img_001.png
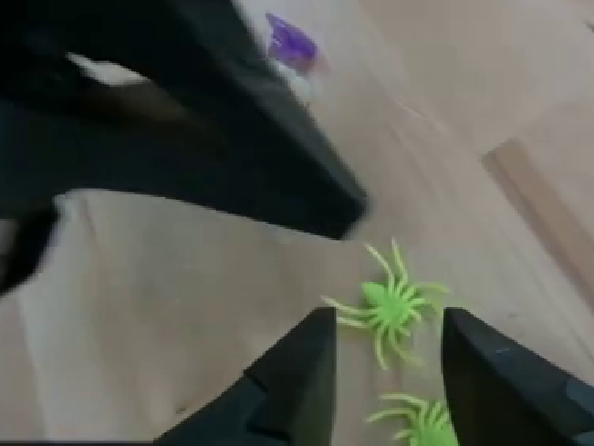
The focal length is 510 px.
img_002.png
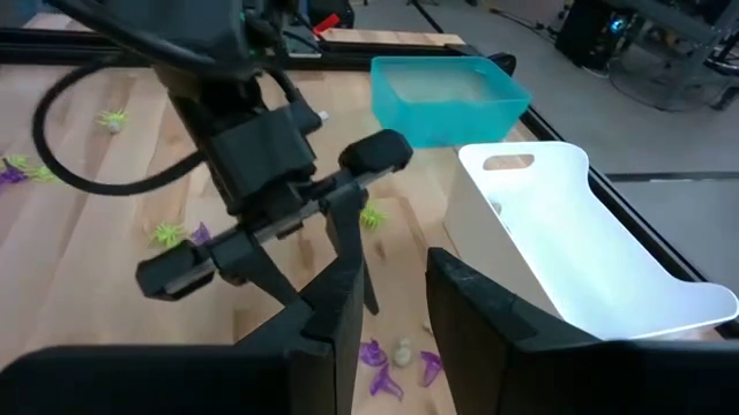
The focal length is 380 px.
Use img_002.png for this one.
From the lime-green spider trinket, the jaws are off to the right as seen in the photo.
